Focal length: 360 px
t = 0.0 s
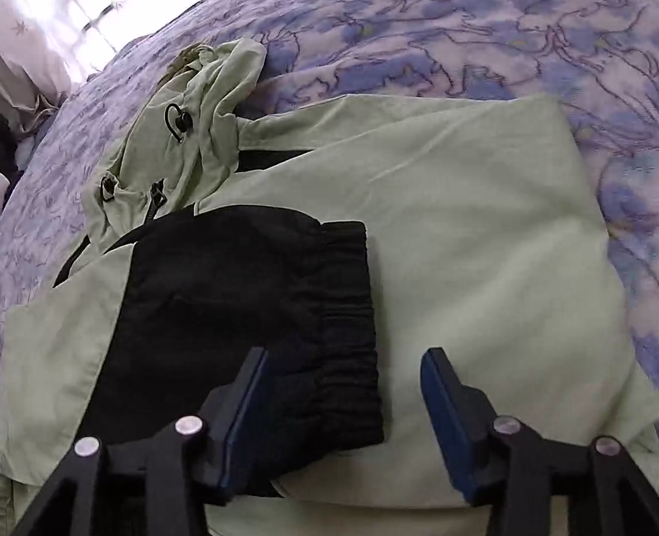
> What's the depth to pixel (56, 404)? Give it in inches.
Approximately 8.6 inches.
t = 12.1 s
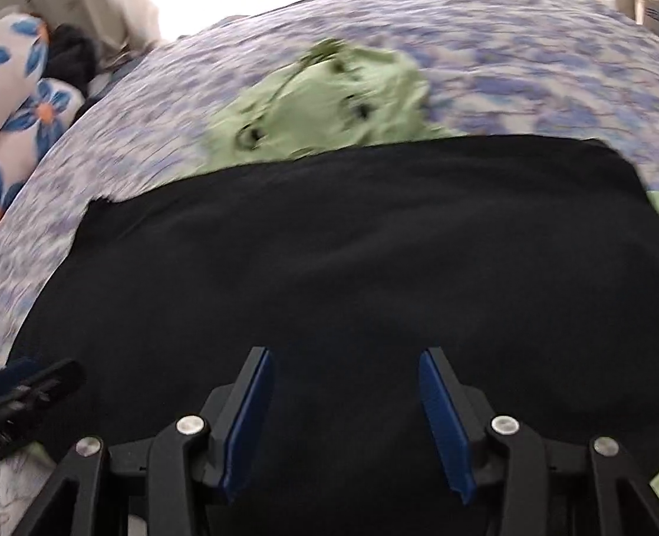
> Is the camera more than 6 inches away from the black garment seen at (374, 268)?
yes
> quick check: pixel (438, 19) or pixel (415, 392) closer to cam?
Pixel (415, 392), it seems.
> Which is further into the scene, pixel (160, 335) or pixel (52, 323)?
Farther: pixel (52, 323)
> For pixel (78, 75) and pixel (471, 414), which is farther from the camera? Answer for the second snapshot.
It would be pixel (78, 75).
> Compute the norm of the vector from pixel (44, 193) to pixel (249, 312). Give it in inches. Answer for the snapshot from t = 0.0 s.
I get 25.1 inches.
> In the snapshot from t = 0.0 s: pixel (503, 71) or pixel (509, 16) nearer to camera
Going with pixel (503, 71).
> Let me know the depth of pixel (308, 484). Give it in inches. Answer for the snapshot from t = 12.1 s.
I'd say 5.7 inches.
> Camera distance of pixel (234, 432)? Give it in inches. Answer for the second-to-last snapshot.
Roughly 3.0 inches.
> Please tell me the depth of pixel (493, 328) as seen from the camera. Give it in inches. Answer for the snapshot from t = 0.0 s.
About 5.4 inches.
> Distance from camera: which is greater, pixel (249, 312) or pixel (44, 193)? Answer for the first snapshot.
Pixel (44, 193) is farther.
